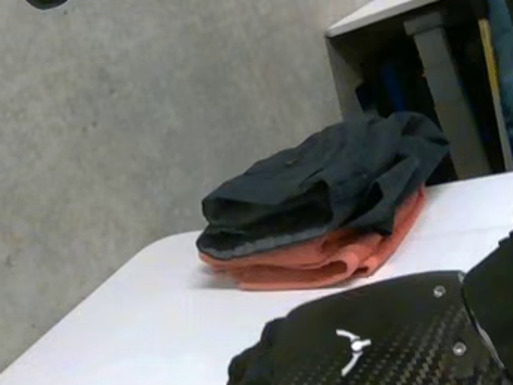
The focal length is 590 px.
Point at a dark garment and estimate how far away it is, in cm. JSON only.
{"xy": [351, 174], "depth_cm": 57.4}
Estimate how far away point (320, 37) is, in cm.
172.9
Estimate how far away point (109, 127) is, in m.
0.931
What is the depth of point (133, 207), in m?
0.940
